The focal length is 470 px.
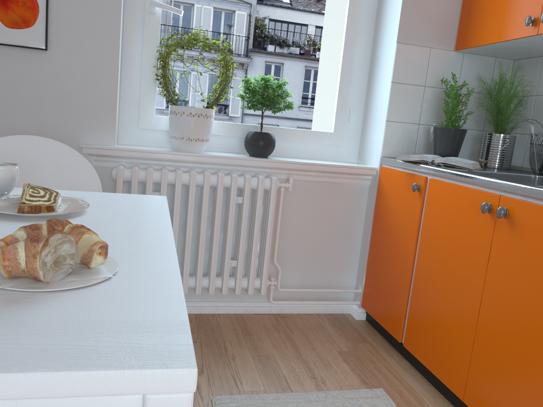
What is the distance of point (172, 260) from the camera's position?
0.68 m

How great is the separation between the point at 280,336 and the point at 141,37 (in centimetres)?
157

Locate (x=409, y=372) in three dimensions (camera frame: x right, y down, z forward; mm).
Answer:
(639, 733, 1979)

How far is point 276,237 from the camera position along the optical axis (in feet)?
7.62

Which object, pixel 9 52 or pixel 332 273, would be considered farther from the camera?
pixel 332 273

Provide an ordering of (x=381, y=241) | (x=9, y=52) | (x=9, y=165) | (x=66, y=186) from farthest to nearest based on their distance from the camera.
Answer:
(x=381, y=241), (x=9, y=52), (x=66, y=186), (x=9, y=165)

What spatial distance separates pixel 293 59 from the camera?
7.95 ft

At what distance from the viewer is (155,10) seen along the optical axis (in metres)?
2.22

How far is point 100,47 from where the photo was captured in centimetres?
206

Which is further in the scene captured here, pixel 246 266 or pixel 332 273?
pixel 332 273

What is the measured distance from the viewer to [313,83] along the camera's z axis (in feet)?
8.11

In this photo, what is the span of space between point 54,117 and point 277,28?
3.80 ft

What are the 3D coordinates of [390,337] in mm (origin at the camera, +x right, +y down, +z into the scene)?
(630, 663, 2232)

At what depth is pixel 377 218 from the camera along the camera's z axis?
2.35m

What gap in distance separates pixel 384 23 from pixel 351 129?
1.85 ft

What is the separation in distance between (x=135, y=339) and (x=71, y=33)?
75.8 inches

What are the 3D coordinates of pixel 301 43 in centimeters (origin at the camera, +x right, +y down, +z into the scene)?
(23, -80, 242)

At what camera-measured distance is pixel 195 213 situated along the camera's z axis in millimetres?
2286

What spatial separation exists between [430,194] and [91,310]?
1690 mm

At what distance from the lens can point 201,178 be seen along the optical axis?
2165 millimetres

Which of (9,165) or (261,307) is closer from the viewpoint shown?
(9,165)

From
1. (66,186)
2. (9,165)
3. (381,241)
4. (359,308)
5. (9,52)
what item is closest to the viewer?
(9,165)

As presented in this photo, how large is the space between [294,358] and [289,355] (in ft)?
0.10
